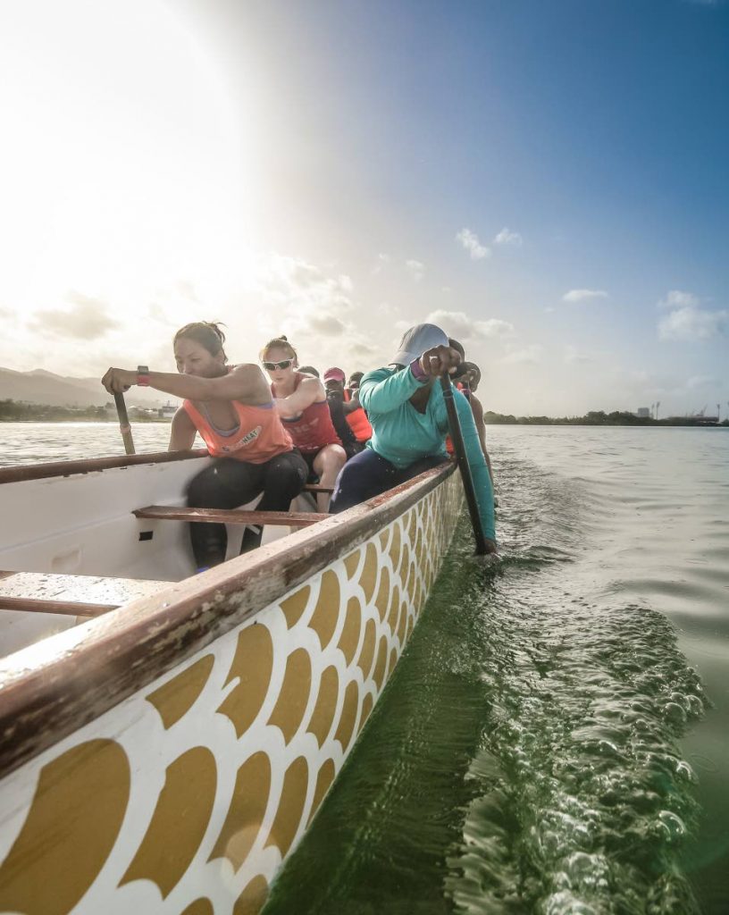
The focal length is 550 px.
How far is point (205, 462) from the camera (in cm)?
218.8
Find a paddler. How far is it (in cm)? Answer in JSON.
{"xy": [224, 434], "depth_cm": 210.8}
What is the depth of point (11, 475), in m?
1.457
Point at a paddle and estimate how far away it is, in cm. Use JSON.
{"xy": [463, 465], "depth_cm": 220.2}
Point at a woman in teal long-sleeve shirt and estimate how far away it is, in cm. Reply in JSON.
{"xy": [412, 426], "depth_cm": 223.5}
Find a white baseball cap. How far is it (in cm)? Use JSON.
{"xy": [418, 342], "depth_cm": 226.8}
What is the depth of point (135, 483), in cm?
184.5
